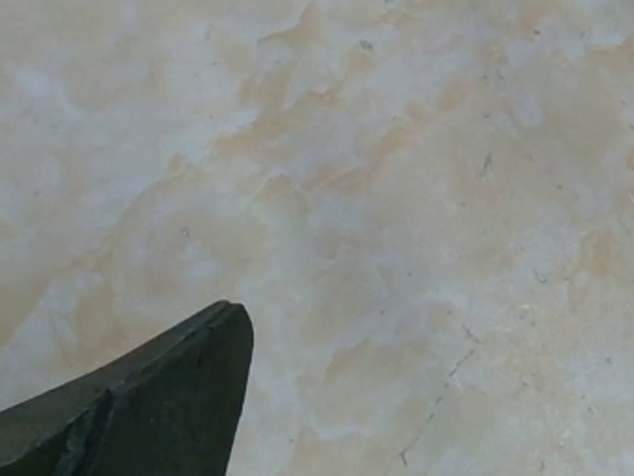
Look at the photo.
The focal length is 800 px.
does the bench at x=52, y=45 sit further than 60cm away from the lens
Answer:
no
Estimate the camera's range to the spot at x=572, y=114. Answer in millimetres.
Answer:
I'd estimate 333mm.
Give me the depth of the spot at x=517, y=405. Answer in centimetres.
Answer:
31.2cm.
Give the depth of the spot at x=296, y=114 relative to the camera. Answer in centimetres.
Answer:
Approximately 31.3cm.
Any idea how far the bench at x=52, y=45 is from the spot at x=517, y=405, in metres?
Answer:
Somewhere around 0.220m.
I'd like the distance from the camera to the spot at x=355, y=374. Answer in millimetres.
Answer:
Looks like 304mm.
